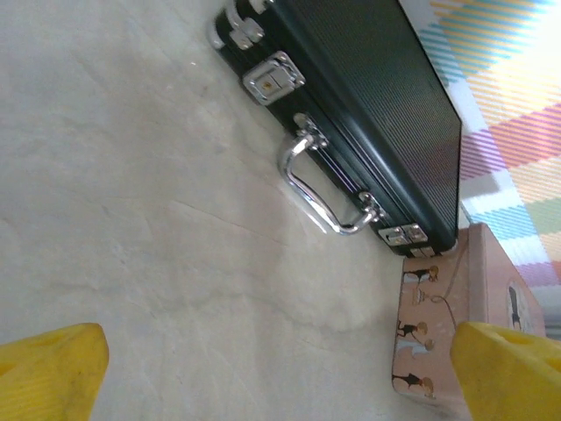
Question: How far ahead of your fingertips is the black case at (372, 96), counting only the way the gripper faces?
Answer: 21.0 cm

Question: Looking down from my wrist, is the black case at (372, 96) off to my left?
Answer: nope

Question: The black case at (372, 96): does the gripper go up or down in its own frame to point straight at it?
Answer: up

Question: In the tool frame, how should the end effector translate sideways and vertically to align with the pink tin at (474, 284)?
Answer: 19.0 cm right and 13.3 cm down

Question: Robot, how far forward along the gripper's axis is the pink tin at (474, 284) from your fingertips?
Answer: 19.4 cm

